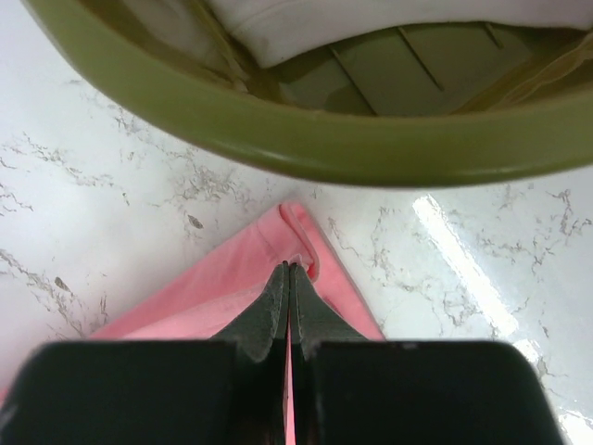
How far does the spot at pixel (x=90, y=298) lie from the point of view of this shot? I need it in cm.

I'd say 27.3 centimeters.

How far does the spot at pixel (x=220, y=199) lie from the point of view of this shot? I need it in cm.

I'd say 23.7 centimeters.

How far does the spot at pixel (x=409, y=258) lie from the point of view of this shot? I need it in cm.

I'd say 21.4 centimeters.

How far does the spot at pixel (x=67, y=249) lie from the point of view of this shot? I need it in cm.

I'd say 27.2 centimeters.

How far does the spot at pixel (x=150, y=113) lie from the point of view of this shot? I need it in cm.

I'd say 5.2 centimeters.

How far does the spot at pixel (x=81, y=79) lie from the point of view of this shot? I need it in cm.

I'd say 24.9 centimeters.

